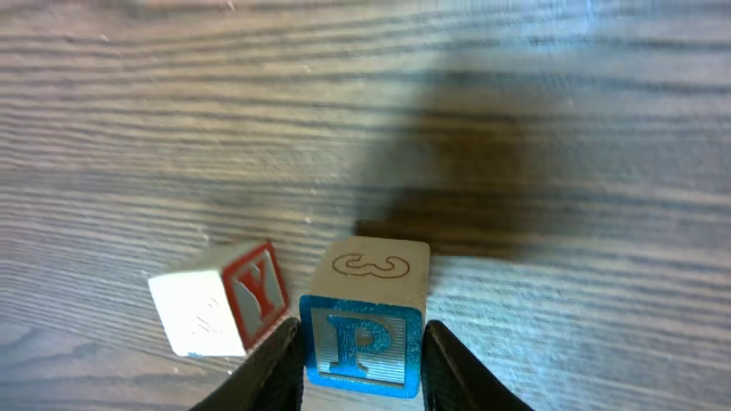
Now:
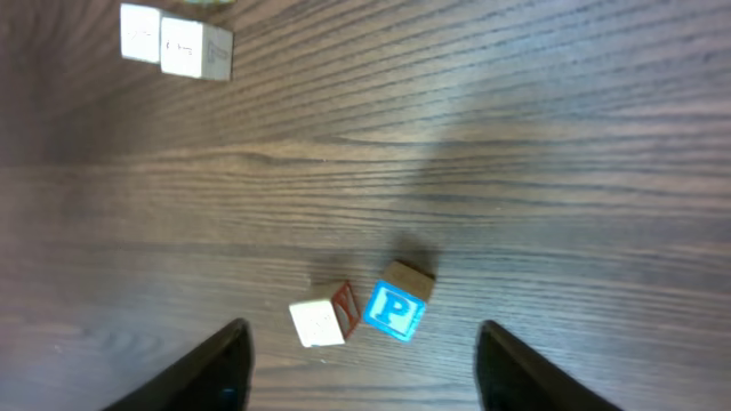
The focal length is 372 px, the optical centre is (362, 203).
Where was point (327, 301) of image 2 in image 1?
[214, 274]
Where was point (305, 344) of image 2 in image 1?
[177, 350]
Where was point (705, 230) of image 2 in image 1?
out of view
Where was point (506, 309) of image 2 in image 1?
[556, 308]
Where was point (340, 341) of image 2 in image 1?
[239, 351]
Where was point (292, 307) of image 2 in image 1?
[153, 280]
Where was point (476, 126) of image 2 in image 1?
out of view
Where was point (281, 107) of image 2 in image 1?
out of view
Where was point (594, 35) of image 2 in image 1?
out of view
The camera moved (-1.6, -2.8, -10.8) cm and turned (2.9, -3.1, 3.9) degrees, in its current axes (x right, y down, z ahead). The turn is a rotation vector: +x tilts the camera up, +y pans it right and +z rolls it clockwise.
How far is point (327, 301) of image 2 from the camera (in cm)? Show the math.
Same point in image 1: (214, 274)
Lens distortion: small
Corrected for the turn = (214, 274) rotated by (-2.9, 3.1, -3.9) degrees = (241, 301)
Parallax in x = 241 − 327 = -86 px
Pixels from centre = 241 − 362 = -121 px
Depth = (focal length × move right − pixels from centre × move ahead) / parallax = (372 × (-1.6) − (-121) × (-10.8)) / (-86) = (-595.2 − 1306.8) / (-86) = -1902 / (-86) = 22.1 cm
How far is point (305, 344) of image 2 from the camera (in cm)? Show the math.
Same point in image 1: (177, 350)
Lens distortion: small
Corrected for the turn = (177, 350) rotated by (-2.9, 3.1, -3.9) degrees = (209, 380)
Parallax in x = 209 − 305 = -96 px
Pixels from centre = 209 − 362 = -153 px
Depth = (focal length × move right − pixels from centre × move ahead) / parallax = (372 × (-1.6) − (-153) × (-10.8)) / (-96) = (-595.2 − 1652.4) / (-96) = -2247.6 / (-96) = 23.4 cm
